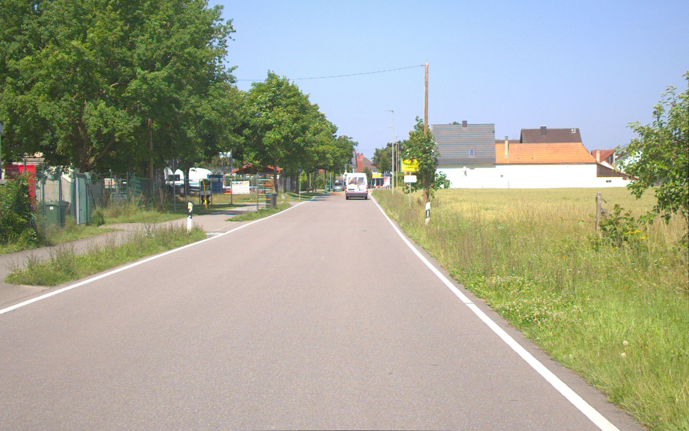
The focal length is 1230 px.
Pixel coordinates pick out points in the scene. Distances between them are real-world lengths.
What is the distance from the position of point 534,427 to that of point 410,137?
52621 millimetres

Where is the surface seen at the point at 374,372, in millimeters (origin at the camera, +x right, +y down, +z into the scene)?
(266, 1328, 10192)

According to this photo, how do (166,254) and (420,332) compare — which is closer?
(420,332)

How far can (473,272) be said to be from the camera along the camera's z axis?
20251 mm

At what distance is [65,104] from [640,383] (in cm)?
5008

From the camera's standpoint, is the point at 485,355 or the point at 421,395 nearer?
the point at 421,395

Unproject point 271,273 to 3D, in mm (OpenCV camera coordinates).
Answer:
(-1233, 1086, 21503)

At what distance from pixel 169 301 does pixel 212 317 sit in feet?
6.58

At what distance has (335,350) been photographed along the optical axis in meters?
11.5

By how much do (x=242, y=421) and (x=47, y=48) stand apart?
50.6 meters

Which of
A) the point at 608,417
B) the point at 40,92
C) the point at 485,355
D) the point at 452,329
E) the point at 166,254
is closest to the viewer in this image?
the point at 608,417

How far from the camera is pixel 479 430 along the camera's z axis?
309 inches

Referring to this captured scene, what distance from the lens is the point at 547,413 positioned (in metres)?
8.52

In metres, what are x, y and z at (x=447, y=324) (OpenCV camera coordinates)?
(1.19, 1.27, 13.92)

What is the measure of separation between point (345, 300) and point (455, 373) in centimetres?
632

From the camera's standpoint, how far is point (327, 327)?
13501mm

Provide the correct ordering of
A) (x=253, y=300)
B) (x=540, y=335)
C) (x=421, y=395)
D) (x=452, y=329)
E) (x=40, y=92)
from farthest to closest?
1. (x=40, y=92)
2. (x=253, y=300)
3. (x=452, y=329)
4. (x=540, y=335)
5. (x=421, y=395)

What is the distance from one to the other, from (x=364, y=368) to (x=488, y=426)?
2617 mm

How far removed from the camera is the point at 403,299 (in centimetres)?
1690

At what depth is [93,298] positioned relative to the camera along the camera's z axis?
16.6m

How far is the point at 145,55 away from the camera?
188 ft

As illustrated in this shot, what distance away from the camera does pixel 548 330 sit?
12548 millimetres

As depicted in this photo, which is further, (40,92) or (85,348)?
(40,92)
